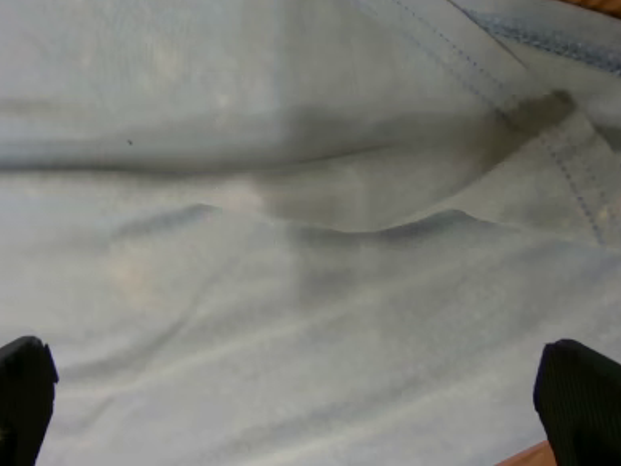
1. How far to the left or right of where the gripper is pointing is the cloth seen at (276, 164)?
left 0.3 in
2. If the gripper moves 2.3 in in the direction it points, is it still short of the cloth, or not?
yes
